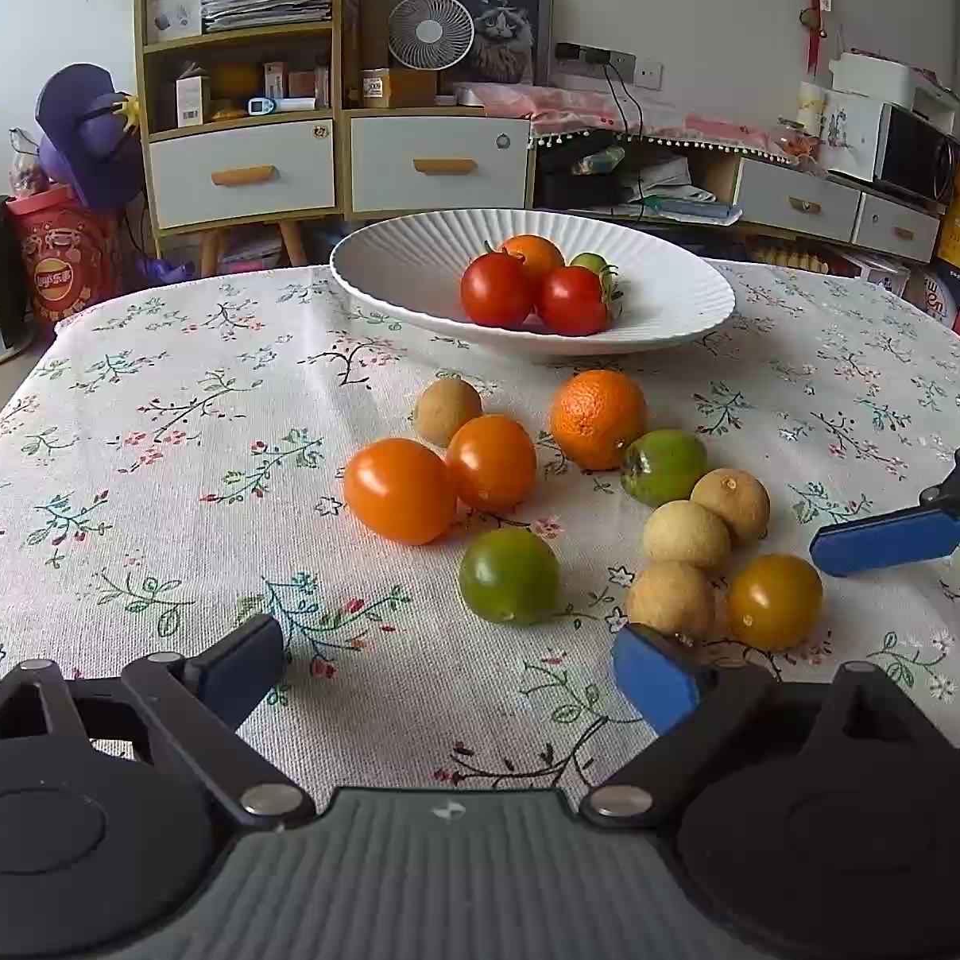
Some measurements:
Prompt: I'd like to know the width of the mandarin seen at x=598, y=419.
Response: 0.032 m or so.

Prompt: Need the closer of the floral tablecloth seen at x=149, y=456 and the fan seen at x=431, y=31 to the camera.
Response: The floral tablecloth, it seems.

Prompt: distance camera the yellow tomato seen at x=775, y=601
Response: I'd estimate 0.141 m.

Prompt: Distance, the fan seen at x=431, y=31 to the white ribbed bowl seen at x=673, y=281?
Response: I'd say 1.048 m.

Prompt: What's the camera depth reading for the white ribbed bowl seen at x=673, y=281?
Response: It's about 0.297 m away.

